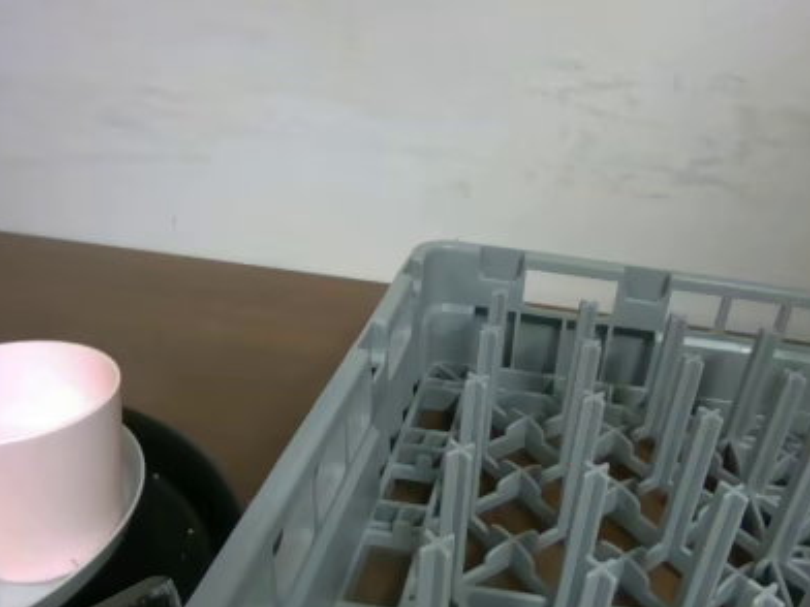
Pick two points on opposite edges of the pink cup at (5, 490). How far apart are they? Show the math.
Physical size ≈ 10.0 cm
Endpoints: (0, 346), (9, 582)
Size in the image = sqrt((9 - 0)^2 + (582 - 346)^2) = 236 px
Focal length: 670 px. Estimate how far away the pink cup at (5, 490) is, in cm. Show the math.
Depth = focal length * physical size / size in the image = 670 * 10.0 / 236 = 28.4 cm
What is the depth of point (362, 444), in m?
0.303
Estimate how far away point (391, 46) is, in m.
0.534
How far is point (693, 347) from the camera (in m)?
0.442
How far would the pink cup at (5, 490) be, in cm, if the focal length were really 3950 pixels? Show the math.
Depth = focal length * physical size / size in the image = 3950 * 10.0 / 236 = 167.4 cm
